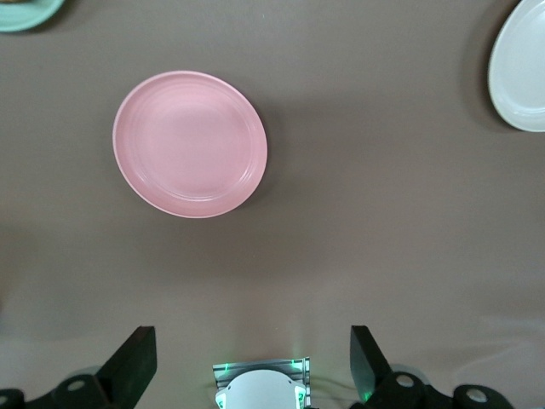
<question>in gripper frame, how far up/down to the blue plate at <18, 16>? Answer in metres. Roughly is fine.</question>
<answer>up 0.26 m</answer>
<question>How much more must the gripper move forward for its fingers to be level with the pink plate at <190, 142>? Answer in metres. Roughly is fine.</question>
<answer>approximately 0.30 m</answer>
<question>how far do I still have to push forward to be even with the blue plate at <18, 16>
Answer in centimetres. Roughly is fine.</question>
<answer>approximately 22 cm</answer>
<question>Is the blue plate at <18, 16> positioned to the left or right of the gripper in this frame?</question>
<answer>left</answer>
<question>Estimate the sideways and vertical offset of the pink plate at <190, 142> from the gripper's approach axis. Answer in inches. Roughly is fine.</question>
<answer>left 4 in, then up 5 in</answer>
